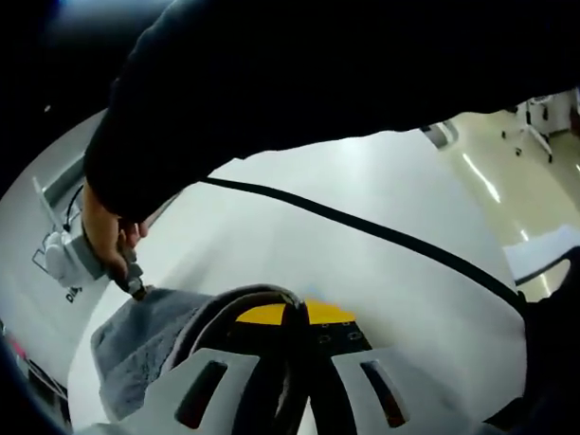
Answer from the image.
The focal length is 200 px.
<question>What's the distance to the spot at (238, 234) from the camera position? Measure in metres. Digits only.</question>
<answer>0.272</answer>
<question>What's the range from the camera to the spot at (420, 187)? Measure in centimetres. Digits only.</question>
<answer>15.5</answer>
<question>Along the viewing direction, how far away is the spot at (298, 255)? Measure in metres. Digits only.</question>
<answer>0.179</answer>
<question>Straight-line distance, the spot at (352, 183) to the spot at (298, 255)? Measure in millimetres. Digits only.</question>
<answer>105</answer>
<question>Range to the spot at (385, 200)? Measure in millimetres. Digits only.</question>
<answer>170</answer>
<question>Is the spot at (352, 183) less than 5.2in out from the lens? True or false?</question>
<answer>False.</answer>
